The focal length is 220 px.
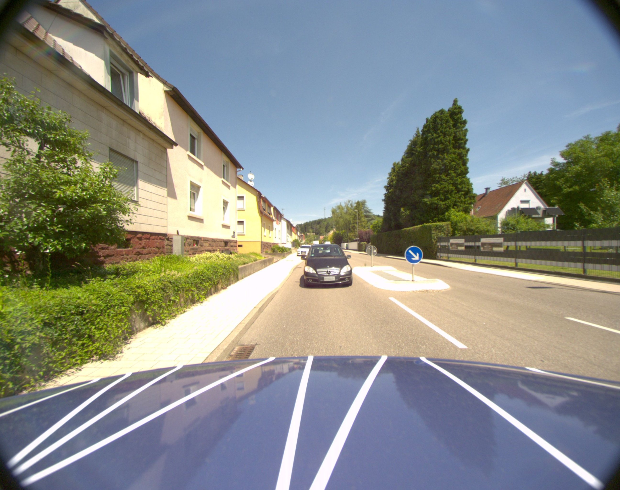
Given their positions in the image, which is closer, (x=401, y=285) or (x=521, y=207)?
(x=401, y=285)

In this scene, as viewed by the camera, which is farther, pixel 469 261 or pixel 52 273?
pixel 469 261

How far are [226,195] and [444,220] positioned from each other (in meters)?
17.8

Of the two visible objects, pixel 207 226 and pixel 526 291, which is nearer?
pixel 526 291

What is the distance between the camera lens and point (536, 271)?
9.62 metres

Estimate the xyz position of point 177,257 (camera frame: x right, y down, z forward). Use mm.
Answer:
(-5274, 396, 8614)

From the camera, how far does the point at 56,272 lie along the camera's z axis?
4867mm

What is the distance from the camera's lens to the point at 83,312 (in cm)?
274

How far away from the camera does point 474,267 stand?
1263cm

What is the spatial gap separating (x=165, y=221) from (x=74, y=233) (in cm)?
494

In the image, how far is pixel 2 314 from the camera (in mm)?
2640

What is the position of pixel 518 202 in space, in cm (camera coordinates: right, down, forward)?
(2704, -581, 2842)

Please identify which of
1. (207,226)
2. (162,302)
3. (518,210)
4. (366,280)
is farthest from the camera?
(518,210)

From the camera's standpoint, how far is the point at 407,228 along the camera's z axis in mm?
23272

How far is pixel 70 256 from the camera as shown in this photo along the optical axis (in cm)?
361

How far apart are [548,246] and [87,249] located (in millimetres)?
14795

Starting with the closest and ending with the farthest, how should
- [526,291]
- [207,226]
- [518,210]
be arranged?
[526,291]
[207,226]
[518,210]

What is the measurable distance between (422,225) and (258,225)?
17.3 metres

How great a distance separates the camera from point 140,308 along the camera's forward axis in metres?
3.49

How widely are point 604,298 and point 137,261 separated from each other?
13.8m

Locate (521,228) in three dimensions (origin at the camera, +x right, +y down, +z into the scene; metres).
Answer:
(12.87, -1.15, 13.32)

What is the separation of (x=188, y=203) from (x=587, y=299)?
14.4 metres

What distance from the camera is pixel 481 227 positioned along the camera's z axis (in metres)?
15.1
